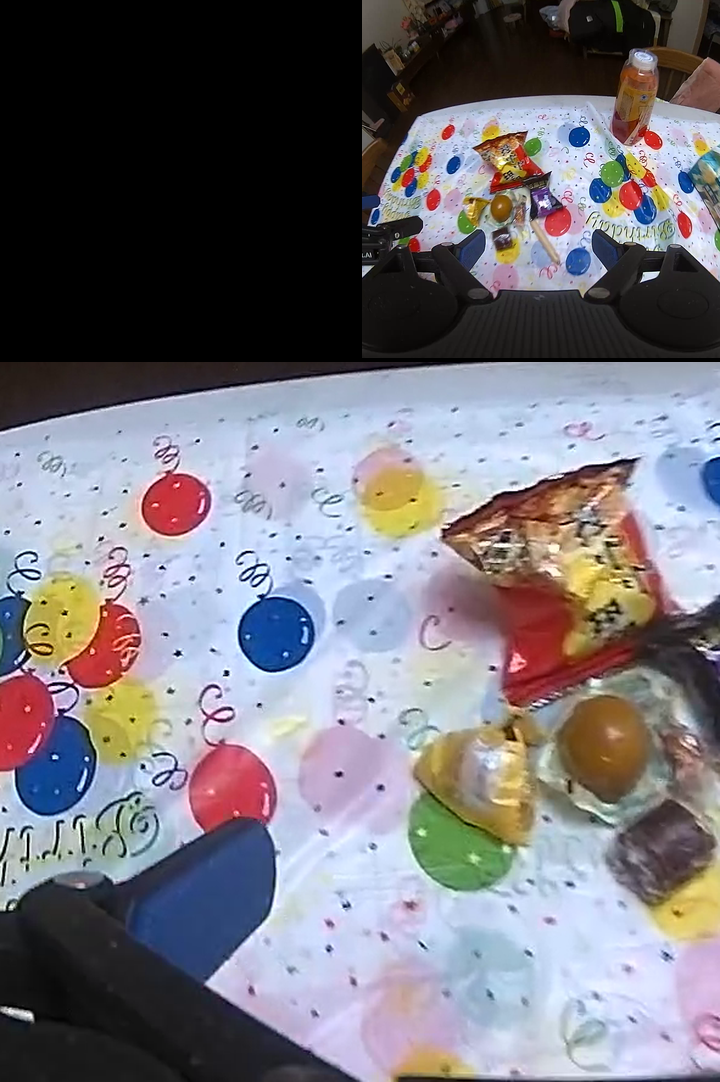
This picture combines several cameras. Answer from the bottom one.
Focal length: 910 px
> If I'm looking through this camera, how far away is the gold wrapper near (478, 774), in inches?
14.3 in
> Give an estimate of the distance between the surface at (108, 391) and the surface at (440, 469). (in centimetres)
137.7 cm
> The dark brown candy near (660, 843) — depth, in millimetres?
352 mm
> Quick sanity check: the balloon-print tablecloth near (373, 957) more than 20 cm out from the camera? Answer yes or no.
yes
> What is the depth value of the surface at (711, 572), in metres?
0.451 m
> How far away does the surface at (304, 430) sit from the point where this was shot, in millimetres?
523 mm
